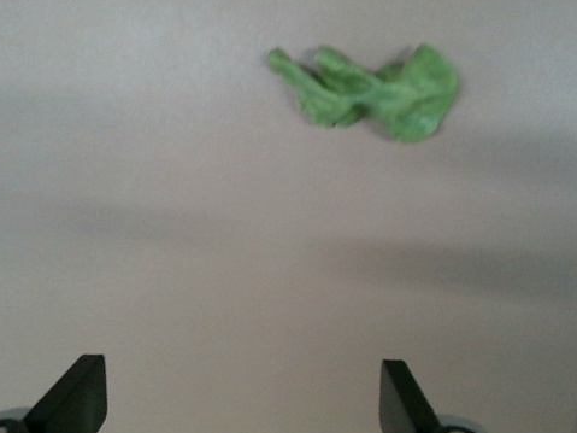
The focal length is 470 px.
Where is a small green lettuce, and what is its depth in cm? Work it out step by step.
Pixel: (407, 97)
Edge pixels: (297, 96), (456, 92)
Apparent span = sqrt((456 - 297)^2 + (96 - 92)^2) = 159 px
True span: about 11.1 cm
Distance = focal length * true span / apparent span = 470 * 11.1 / 159 = 32.8 cm
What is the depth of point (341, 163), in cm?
36.5
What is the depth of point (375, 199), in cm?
36.8
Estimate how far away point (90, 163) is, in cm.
39.5
